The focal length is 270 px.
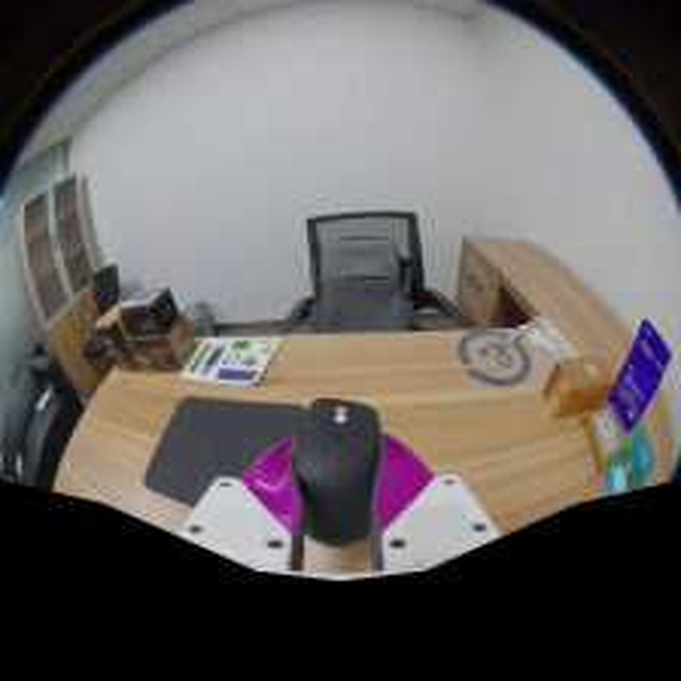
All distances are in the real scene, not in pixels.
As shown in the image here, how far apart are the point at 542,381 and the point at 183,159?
6.710 feet

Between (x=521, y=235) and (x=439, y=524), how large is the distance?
5.516 ft

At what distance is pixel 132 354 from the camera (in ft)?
1.555

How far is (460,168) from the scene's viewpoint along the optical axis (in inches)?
47.22

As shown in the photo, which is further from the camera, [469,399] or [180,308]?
[180,308]

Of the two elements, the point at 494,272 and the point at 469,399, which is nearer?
the point at 469,399

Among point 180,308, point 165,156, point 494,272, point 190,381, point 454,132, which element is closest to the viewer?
point 190,381

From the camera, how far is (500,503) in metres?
0.246

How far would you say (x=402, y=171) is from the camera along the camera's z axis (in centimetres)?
126.2

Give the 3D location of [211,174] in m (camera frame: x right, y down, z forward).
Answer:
(-0.815, -1.033, 1.282)

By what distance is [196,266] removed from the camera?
5.490ft

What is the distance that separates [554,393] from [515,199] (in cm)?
142.6

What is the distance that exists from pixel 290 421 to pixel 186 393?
0.234m

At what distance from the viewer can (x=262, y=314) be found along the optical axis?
189.8 cm

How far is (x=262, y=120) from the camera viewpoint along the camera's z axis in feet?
3.540

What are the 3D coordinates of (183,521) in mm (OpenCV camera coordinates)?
(-219, 254, 250)

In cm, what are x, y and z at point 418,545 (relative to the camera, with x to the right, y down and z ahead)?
(2.3, 6.3, 6.0)

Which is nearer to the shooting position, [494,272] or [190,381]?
[190,381]

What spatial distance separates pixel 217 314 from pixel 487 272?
184.2cm

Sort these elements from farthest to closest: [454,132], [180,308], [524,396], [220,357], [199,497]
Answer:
[180,308] > [454,132] > [220,357] > [524,396] > [199,497]

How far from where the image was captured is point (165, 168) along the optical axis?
3.955 feet

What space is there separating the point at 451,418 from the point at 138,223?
7.416ft

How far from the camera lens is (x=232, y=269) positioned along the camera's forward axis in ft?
5.541
